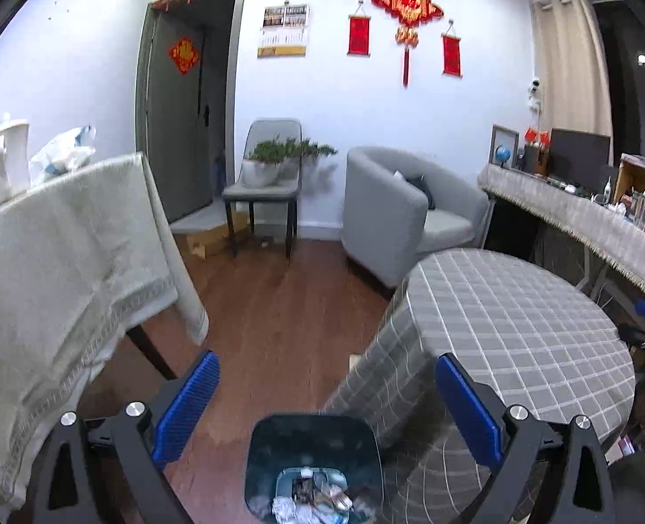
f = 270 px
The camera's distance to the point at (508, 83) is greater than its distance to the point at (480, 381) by 105.2 centimeters.
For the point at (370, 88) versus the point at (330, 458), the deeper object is the point at (370, 88).
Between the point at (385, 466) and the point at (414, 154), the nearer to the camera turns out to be the point at (385, 466).
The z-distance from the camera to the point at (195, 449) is 56.6 centimeters.
